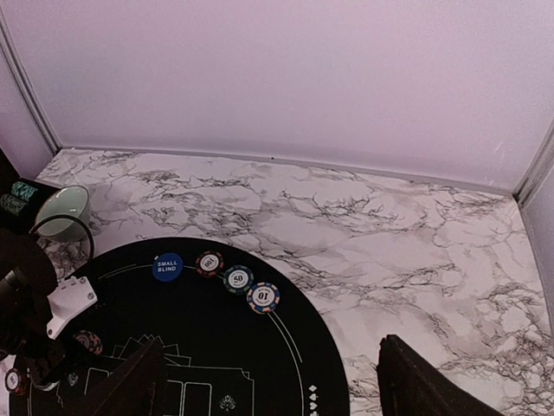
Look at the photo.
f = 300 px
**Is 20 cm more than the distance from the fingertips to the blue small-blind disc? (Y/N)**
N

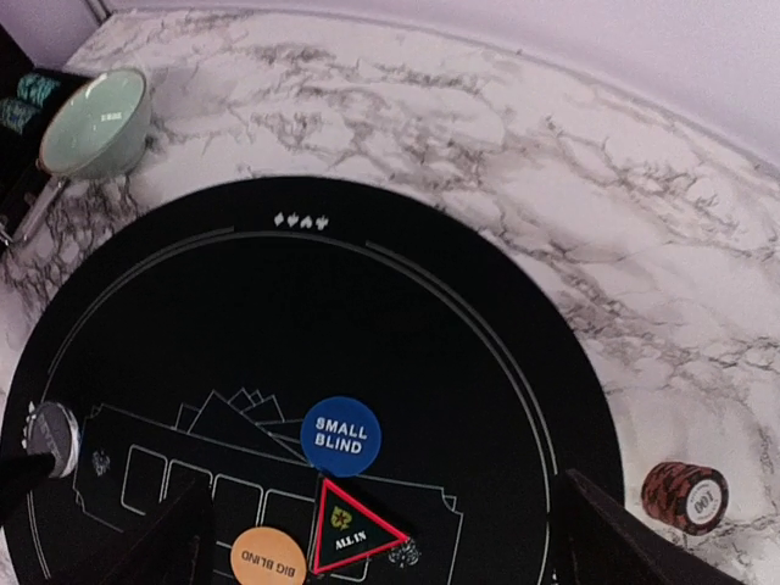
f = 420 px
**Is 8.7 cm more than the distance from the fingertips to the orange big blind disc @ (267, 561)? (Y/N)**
N

